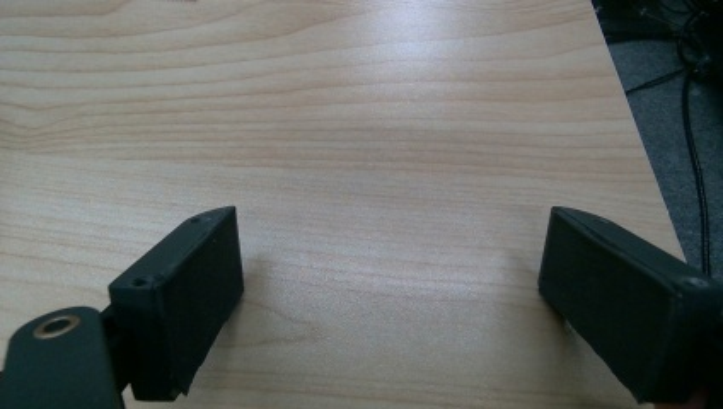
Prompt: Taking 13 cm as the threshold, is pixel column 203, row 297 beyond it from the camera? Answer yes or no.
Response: No

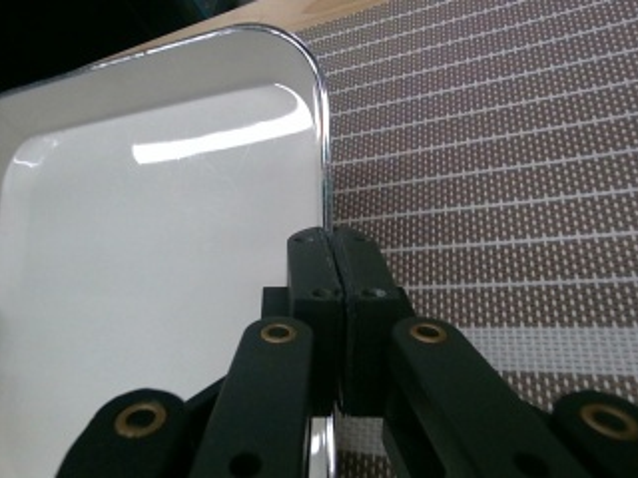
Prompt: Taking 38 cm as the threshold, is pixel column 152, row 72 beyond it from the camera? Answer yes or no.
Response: No

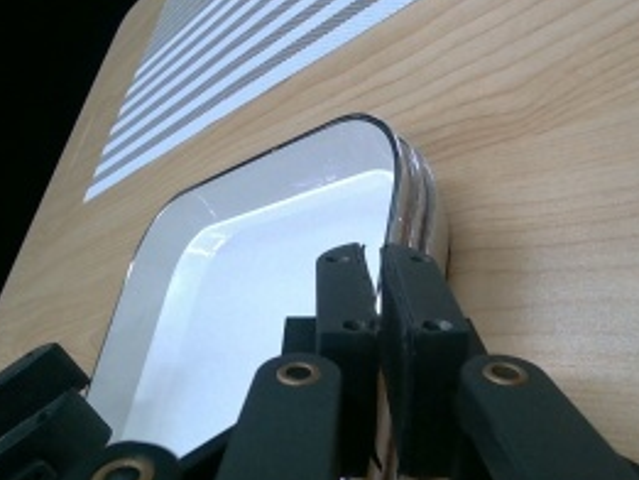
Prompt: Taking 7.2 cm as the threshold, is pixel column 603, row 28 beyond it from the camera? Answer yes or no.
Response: Yes

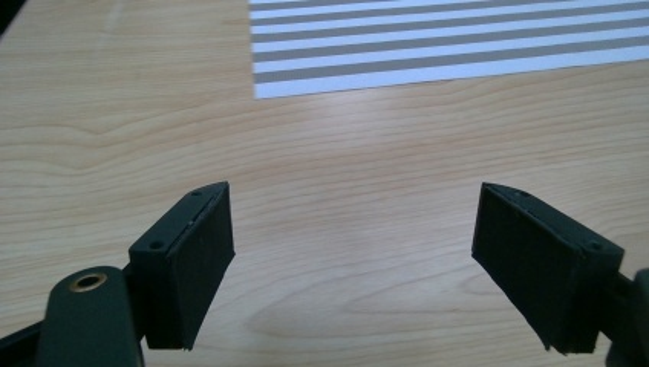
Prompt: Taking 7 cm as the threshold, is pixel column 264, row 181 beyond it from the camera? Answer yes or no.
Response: Yes

